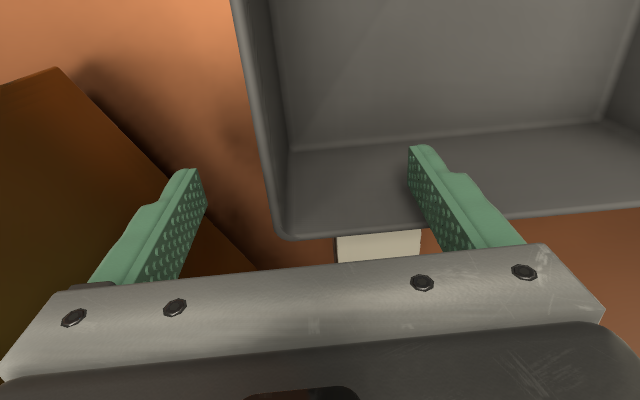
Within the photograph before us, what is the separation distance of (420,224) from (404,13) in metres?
0.111

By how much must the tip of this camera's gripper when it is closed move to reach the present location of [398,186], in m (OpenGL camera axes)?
(0.045, -0.005, -0.006)

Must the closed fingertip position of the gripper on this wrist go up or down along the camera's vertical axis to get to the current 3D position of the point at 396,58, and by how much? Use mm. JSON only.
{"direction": "up", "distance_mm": 66}

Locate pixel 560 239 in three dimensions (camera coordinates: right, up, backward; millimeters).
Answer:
(188, -31, -273)

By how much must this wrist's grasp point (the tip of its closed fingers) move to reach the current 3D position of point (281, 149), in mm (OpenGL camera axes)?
(-12, 13, -6)

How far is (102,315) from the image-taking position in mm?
71

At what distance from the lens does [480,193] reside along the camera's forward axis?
4.70 inches

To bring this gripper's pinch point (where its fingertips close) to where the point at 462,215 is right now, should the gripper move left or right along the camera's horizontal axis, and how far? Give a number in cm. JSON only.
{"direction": "right", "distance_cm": 5.2}

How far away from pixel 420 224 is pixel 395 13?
0.111 m

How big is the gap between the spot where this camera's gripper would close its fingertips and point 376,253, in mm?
71

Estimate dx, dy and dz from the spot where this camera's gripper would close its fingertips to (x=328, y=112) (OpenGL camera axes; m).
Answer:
(0.012, 0.040, -0.041)

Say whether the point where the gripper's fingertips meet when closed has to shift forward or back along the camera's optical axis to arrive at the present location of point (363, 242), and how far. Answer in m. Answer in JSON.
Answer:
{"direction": "forward", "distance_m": 0.036}

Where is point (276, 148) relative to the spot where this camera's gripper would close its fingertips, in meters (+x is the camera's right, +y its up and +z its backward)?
(-0.011, 0.010, 0.016)

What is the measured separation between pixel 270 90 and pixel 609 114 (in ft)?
0.663

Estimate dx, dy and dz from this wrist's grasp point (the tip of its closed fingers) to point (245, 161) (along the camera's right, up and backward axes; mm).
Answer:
(-41, 13, -60)

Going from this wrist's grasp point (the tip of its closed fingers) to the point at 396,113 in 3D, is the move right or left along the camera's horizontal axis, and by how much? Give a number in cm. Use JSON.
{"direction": "right", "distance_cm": 5.2}

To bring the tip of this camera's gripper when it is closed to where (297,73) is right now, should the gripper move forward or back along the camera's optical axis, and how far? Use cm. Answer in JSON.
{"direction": "forward", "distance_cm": 2.8}

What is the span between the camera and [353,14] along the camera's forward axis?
0.583ft

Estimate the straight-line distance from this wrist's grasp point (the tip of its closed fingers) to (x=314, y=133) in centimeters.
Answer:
5.5

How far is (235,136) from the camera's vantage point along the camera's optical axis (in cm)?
21.4
